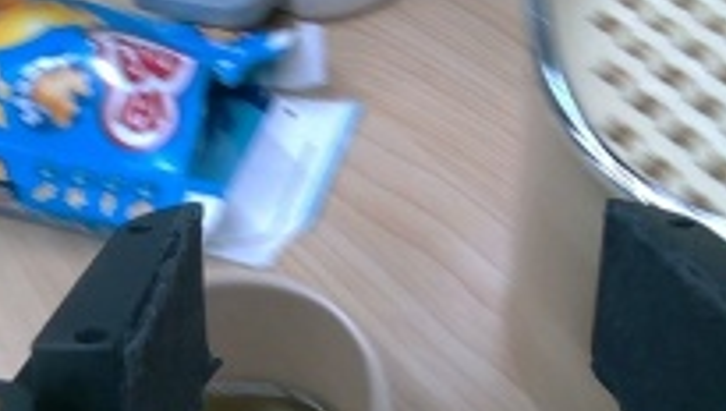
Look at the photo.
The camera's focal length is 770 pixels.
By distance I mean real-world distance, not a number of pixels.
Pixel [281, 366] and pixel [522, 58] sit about 19.6 centimetres from each other.
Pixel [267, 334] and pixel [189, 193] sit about 10.1 centimetres from each other.
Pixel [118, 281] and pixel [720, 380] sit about 6.3 centimetres from each other.
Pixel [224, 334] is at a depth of 18.5 centimetres.
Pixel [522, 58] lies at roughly 33.3 centimetres from the camera.
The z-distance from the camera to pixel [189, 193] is 27.0 centimetres.
